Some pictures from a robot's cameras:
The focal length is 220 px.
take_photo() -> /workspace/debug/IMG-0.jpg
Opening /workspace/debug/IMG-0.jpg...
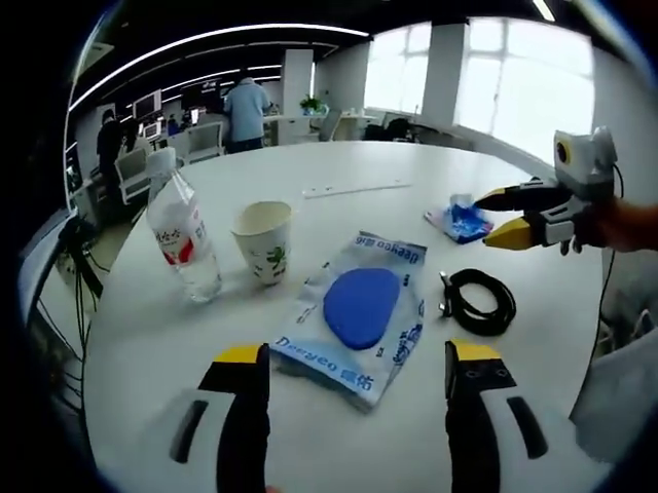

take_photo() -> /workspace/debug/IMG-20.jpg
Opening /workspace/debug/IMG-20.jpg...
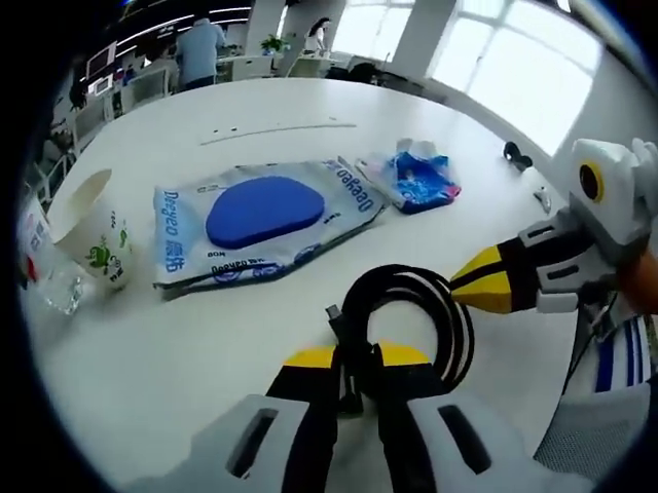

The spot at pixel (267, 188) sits 19.3 cm from the camera.
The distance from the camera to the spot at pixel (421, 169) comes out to 27.5 cm.
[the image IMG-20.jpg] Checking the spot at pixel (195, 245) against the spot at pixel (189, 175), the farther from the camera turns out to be the spot at pixel (189, 175).
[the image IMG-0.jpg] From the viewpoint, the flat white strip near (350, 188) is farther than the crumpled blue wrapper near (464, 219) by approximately 10.0 cm.
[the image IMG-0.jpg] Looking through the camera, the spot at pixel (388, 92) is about 317.9 cm away.
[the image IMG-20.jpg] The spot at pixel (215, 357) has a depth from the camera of 10.9 cm.
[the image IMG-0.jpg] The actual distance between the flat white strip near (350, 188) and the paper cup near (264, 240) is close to 32.8 cm.
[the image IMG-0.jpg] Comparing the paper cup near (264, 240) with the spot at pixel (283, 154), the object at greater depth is the spot at pixel (283, 154).
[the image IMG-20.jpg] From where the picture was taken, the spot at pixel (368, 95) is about 63.8 cm away.
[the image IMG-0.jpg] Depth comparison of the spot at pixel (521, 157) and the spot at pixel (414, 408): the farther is the spot at pixel (521, 157).
